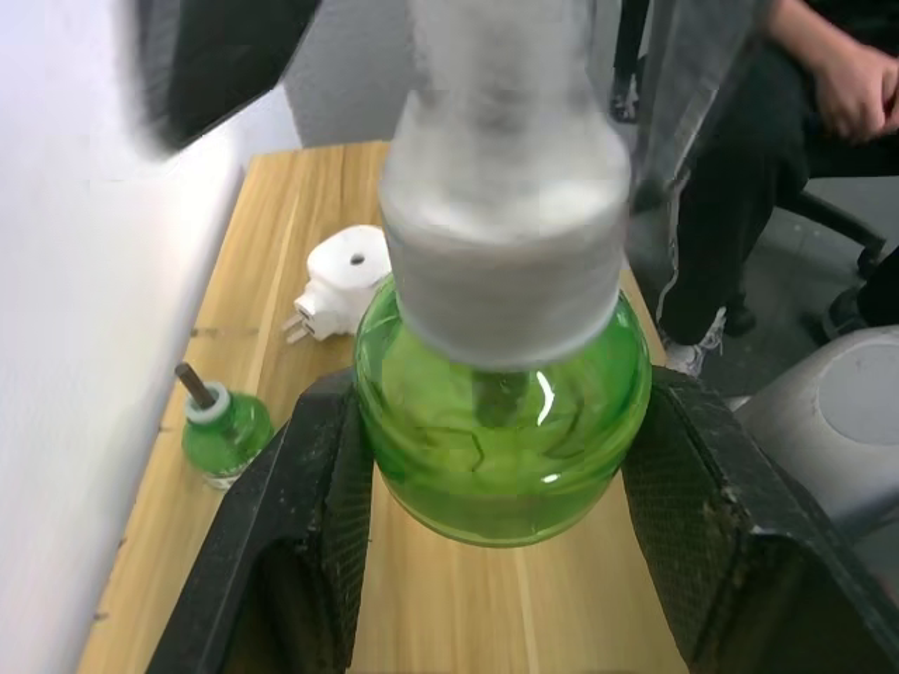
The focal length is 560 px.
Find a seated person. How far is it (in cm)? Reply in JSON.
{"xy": [830, 84], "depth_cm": 71.5}
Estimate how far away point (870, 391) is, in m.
0.290
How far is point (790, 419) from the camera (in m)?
0.316
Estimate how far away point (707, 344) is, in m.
0.899
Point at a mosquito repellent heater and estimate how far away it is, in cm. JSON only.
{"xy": [343, 280], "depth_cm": 31.5}
